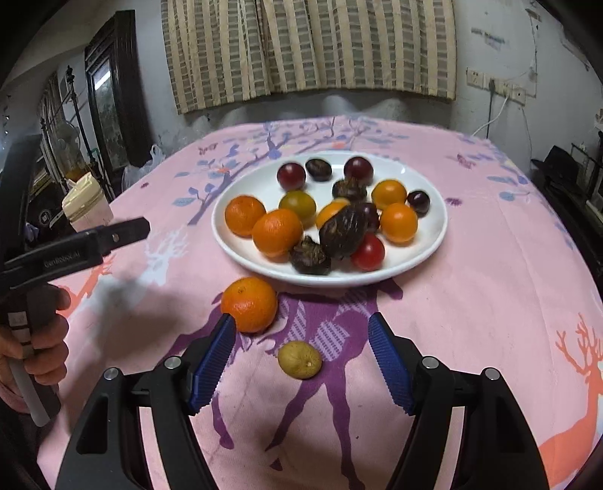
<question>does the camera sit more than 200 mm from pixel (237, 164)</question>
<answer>Yes.</answer>
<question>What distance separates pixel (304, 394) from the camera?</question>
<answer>Depth: 132 mm.</answer>
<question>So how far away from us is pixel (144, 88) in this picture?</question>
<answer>Roughly 977 mm from the viewpoint.</answer>
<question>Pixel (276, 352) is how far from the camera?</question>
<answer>That's 157 mm.</answer>
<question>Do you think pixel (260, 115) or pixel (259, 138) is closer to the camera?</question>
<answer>Looks like pixel (259, 138).</answer>
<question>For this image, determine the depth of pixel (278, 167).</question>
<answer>That's 325 mm.</answer>
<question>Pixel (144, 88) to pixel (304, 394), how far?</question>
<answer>Around 1858 mm, point to point.</answer>
